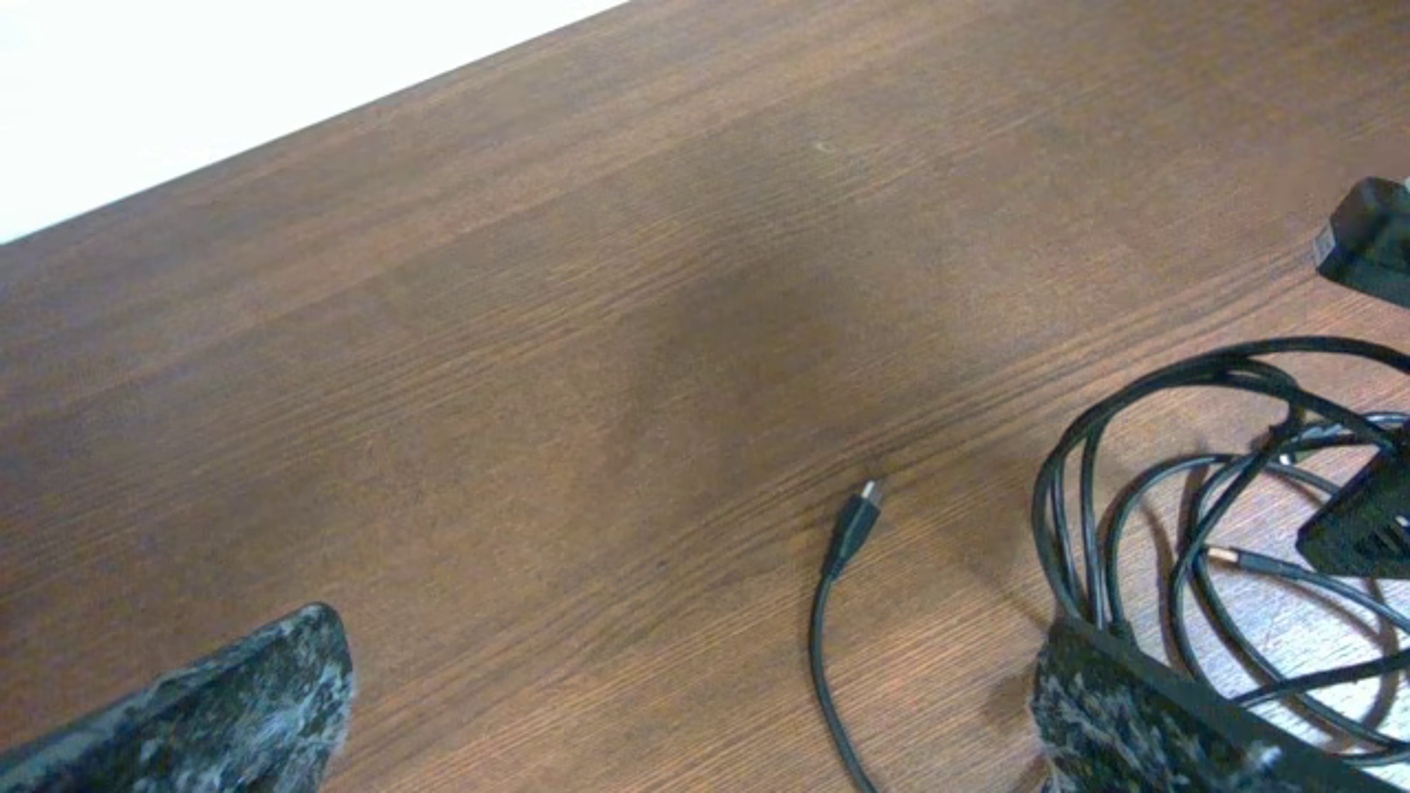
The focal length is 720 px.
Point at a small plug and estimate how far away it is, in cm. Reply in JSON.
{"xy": [860, 514], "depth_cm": 36.7}
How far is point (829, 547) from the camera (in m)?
0.364
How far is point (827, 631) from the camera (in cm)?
34.9
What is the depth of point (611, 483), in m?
0.386
